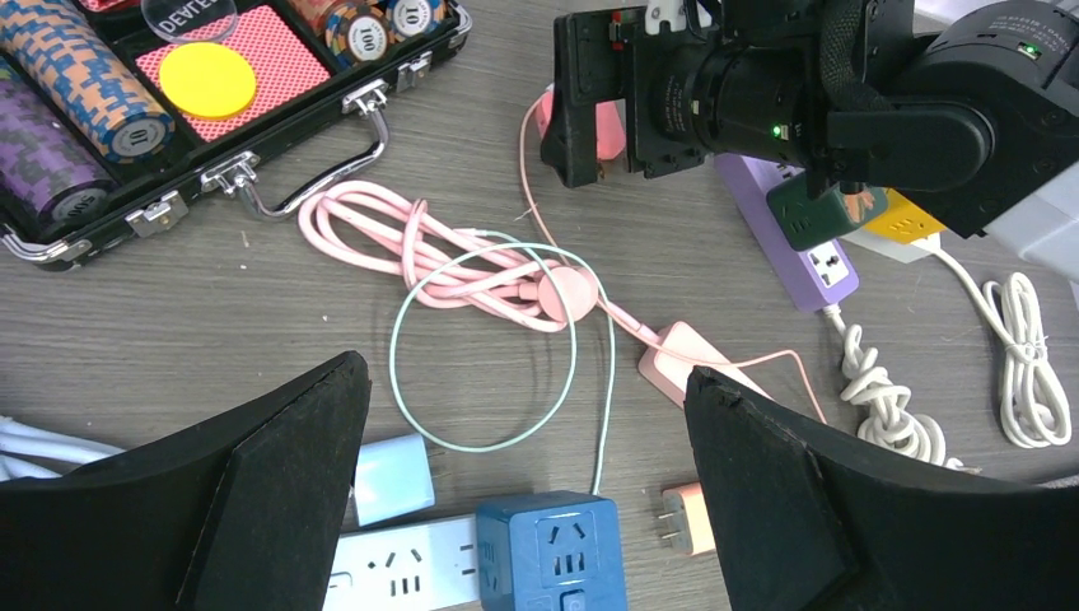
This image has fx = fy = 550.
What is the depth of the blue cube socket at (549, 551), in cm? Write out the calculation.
True size: about 7.4 cm
Endpoints: (479, 551), (620, 551)
Size in pixels = 620 - 479 = 141 px
Distance from the camera = focal length * true size / size in pixels = 550 * 7.4 / 141 = 28.9 cm
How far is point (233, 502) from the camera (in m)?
0.081
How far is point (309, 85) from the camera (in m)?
0.347
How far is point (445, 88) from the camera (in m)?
0.408
